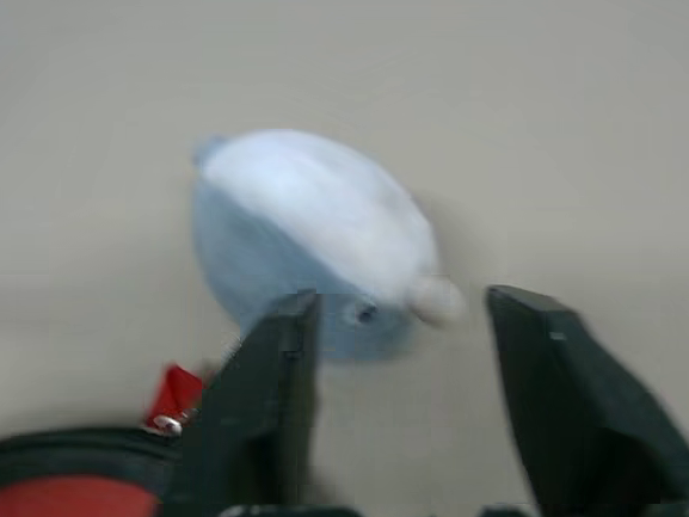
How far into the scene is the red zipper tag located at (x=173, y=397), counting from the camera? 148 millimetres
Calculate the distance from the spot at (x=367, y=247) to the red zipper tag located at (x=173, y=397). 79 millimetres
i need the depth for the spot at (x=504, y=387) 96 millimetres
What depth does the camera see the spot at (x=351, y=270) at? 124 millimetres
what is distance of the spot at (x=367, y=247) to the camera 125 millimetres
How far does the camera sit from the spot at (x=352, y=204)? 131 millimetres
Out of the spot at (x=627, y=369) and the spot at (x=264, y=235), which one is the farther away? the spot at (x=264, y=235)
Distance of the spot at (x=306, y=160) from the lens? 139 millimetres
